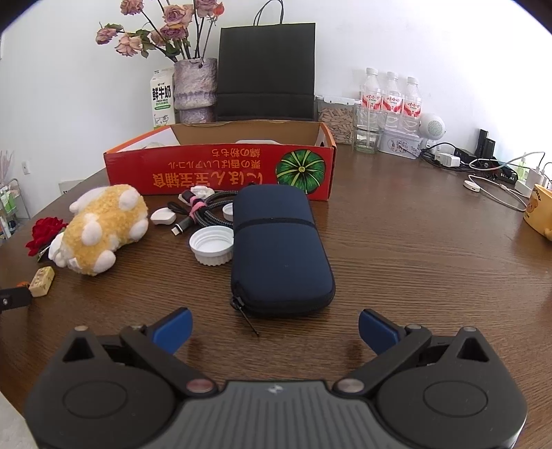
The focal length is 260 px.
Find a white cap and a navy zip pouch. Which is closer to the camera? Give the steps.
White cap: at (211, 247), depth ≈ 21.2 cm
Navy zip pouch: at (279, 249), depth ≈ 18.1 cm
Comparison: 18.1 < 21.2
Closer to the camera: navy zip pouch
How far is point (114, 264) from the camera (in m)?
0.213
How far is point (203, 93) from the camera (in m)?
0.590
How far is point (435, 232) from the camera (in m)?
0.273
